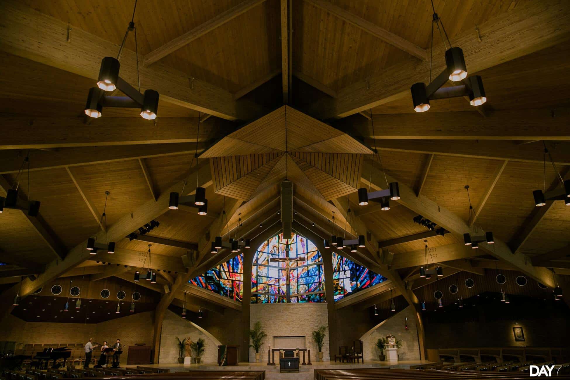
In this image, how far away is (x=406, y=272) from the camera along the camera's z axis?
17891mm

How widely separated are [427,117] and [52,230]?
11.1 metres

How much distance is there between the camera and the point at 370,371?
9.25 meters

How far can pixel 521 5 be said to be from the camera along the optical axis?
4879mm

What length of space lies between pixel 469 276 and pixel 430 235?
6.23 meters

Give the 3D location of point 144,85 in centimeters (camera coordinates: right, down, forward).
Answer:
(-227, -169, 589)

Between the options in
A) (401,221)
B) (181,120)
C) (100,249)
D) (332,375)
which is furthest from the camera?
(401,221)

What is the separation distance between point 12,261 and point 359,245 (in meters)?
11.0

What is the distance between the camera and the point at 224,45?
661cm

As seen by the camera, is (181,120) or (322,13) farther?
(181,120)

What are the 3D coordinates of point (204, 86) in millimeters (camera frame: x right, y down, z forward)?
(-1543, -1991, 6969)

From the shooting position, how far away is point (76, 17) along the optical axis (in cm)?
502

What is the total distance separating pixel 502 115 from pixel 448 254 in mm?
8185

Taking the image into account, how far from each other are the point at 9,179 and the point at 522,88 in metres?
11.1

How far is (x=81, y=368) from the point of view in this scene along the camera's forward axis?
49.9ft

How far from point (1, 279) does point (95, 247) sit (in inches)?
220

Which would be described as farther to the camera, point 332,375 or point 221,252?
point 221,252

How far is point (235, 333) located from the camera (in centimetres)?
2077

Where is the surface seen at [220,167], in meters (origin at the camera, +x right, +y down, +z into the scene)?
(-1.68, -0.57, 9.45)

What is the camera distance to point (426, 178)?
10539mm

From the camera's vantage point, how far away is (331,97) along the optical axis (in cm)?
778

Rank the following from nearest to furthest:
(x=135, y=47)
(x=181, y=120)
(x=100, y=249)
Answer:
1. (x=135, y=47)
2. (x=181, y=120)
3. (x=100, y=249)

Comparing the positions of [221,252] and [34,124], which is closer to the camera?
[34,124]
